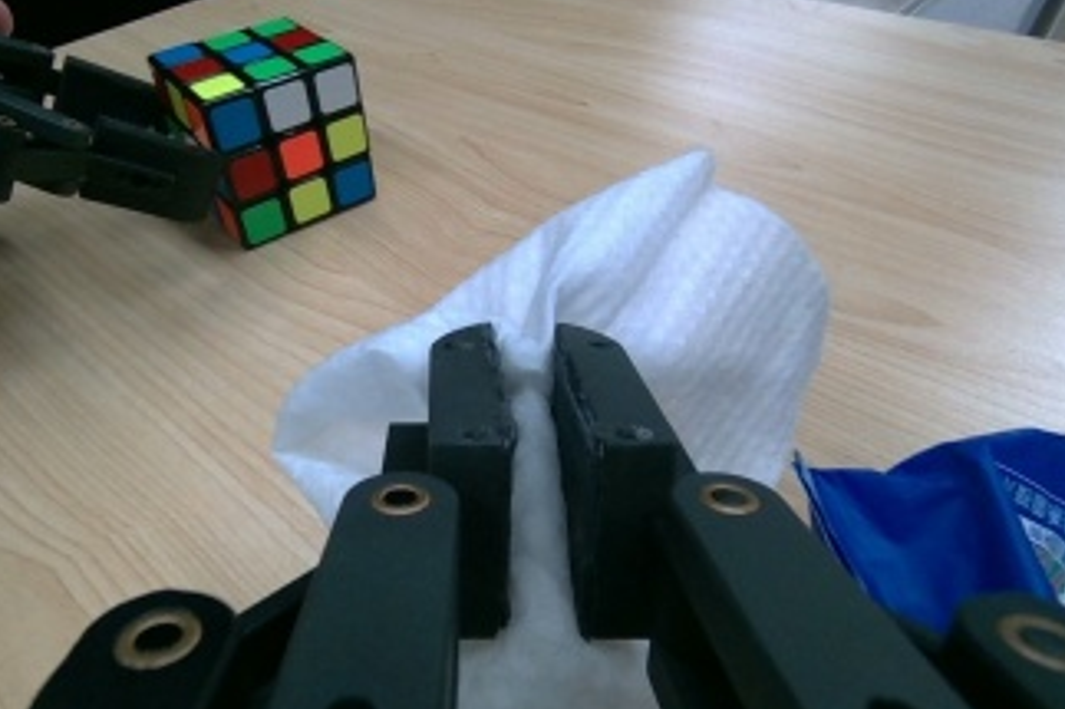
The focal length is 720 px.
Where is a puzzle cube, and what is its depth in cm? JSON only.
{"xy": [258, 87], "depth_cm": 22.8}
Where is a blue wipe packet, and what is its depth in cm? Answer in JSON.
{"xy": [1020, 509], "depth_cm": 11.2}
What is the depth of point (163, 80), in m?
0.244
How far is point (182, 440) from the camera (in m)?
0.196
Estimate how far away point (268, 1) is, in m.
0.463
